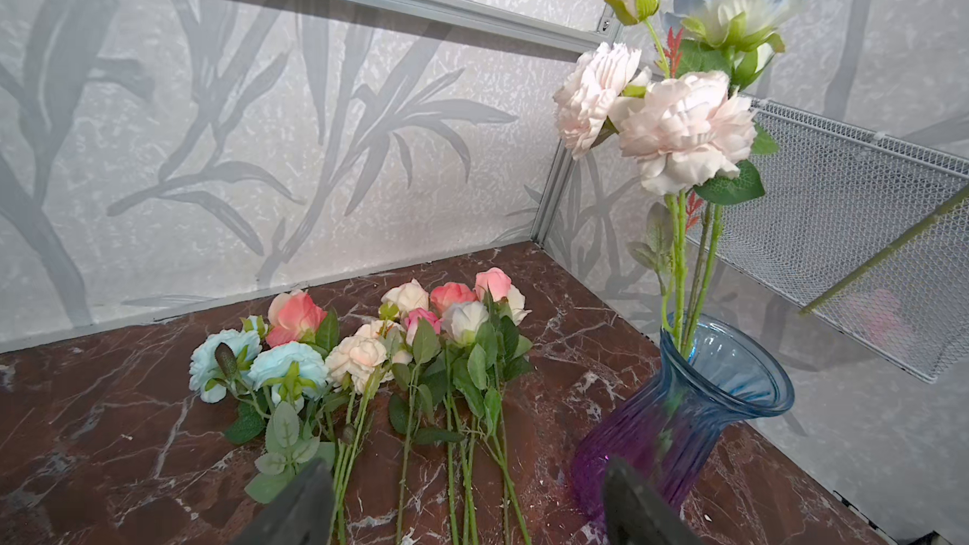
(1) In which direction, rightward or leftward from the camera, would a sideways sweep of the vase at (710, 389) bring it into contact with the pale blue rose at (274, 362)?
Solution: leftward
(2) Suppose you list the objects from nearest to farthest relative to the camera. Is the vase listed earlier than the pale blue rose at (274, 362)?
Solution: yes
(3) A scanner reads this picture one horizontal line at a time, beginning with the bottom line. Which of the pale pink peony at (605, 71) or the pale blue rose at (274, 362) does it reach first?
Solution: the pale blue rose
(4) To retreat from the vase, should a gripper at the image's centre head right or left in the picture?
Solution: left
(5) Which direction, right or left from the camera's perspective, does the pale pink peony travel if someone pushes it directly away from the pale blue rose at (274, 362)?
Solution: right
